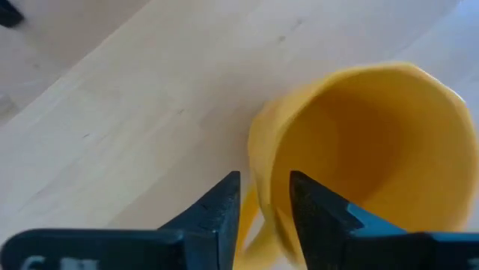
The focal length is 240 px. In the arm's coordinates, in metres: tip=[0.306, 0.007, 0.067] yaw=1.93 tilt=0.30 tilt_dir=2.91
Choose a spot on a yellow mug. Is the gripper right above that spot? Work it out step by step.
Yellow mug: pixel (331, 133)
Going straight down, the gripper lands at: (238, 153)
Gap right in the image ≈ 0.065 m
Gap up in the image ≈ 0.015 m
Image right, in the arm's axes = (cos(yaw), sin(yaw)) = (cos(1.93), sin(1.93)) = (-0.352, 0.936)
Image up, in the arm's axes = (-sin(yaw), cos(yaw)) = (-0.936, -0.352)
Move = gap right · image right + gap up · image up = 0.065 · (-0.352, 0.936) + 0.015 · (-0.936, -0.352) = (-0.037, 0.056) m
New position = tip + move = (0.306, 0.007) + (-0.037, 0.056) = (0.269, 0.063) m
Distance to move = √((-0.037)² + 0.056²) = 0.067 m
Lined up (within 0.02 m)? 0.067 ≥ 0.02, so no
